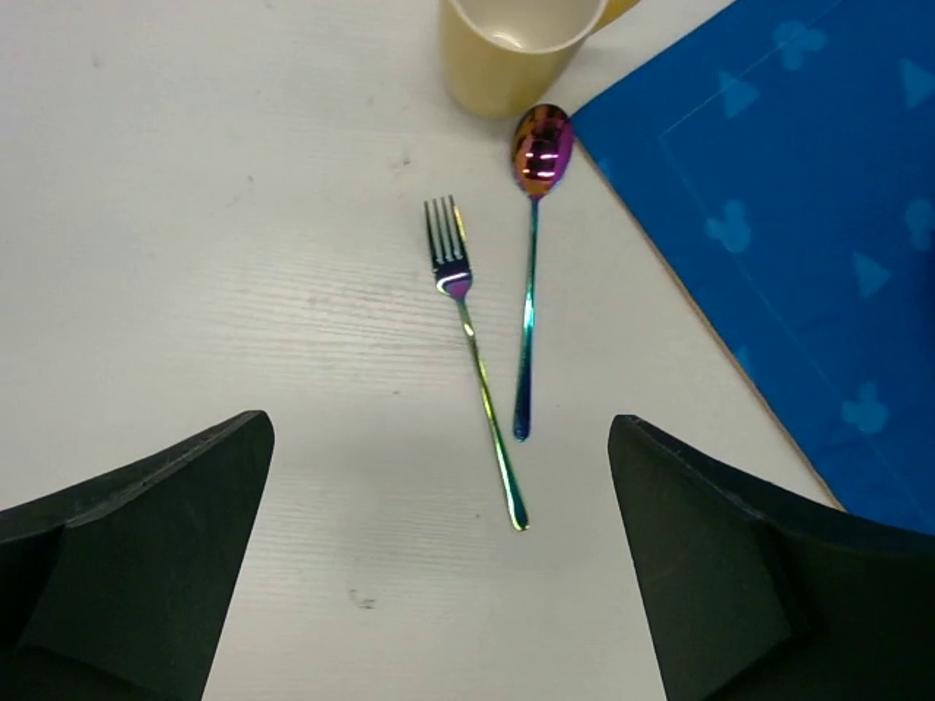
> How far would my fingertips travel in a straight line to get to the fork, in centimetres?
About 23 centimeters.
> Along the tool's pointing axis, how far past the tip is the matching spoon, in centimetres?
About 24 centimeters.
> How far does the camera sit from the mug, in centimetres?
About 27 centimeters.
> Is the gripper to the left of the matching spoon in the image?
Yes.
> Gripper pointing at the mug with under 4 centimeters of offset from its axis?
Yes.
